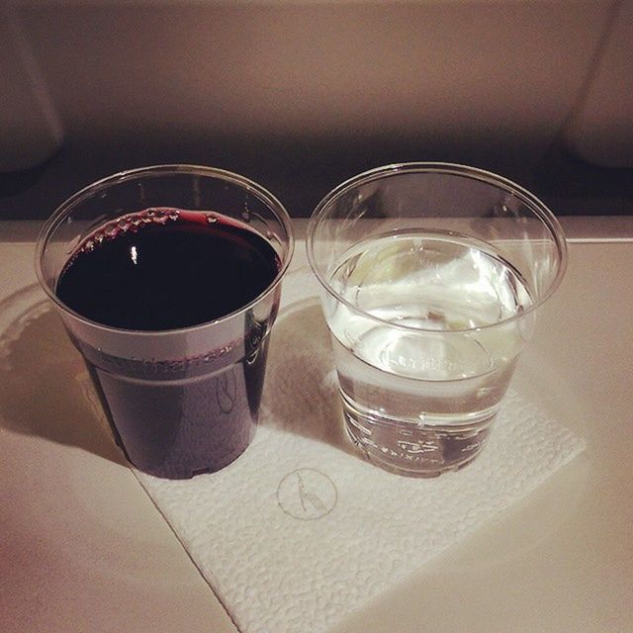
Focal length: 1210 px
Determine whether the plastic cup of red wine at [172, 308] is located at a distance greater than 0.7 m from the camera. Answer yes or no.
no
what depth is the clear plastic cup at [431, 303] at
Roughly 39.0 cm.
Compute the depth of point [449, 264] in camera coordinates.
39.8 cm or so.
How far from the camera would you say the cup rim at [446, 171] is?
Approximately 38.2 cm.
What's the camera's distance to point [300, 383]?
It's roughly 37.9 cm from the lens.
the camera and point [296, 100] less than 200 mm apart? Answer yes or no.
no
